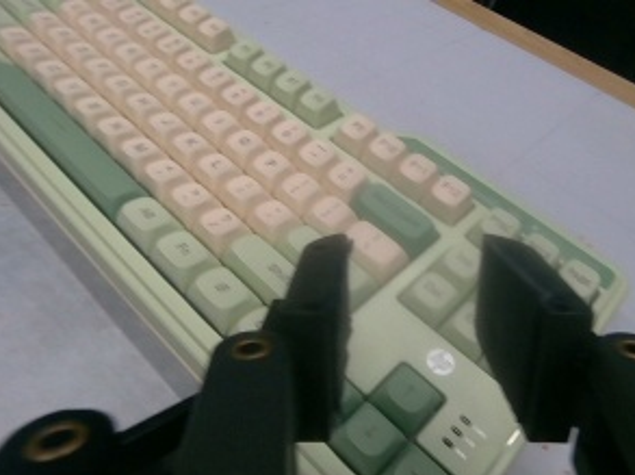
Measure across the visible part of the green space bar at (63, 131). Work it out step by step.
Real size ≈ 1.7 cm
Edge pixels: (46, 149), (74, 121)
Size in the image = √((74 − 46)² + (149 − 121)²) = 40 px
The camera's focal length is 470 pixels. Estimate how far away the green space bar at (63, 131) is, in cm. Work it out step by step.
Depth = focal length × real size / size in the image = 470 × 1.7 / 40 = 20.0 cm
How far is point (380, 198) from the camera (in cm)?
20.3
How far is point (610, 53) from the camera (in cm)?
151.4
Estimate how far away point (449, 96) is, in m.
0.34
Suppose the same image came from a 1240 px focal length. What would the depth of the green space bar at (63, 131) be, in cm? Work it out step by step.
Depth = focal length × real size / size in the image = 1240 × 1.7 / 40 = 52.7 cm
